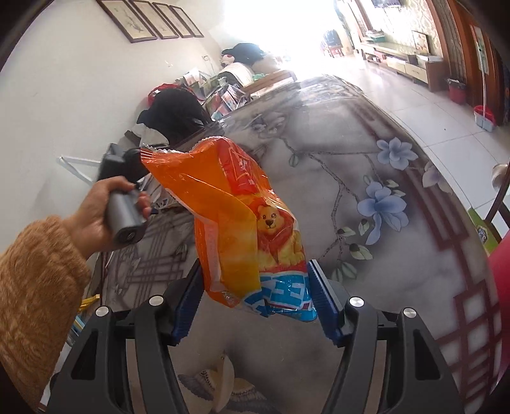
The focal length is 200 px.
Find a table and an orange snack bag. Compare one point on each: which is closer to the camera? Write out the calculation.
Table: at (398, 280), depth ≈ 12.3 cm
Orange snack bag: at (242, 223), depth ≈ 8.8 cm
Compare the depths: 8.8 < 12.3
Closer to the camera: orange snack bag
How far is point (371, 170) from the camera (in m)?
0.20
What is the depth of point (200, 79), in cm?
134.9
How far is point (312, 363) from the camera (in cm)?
12.0
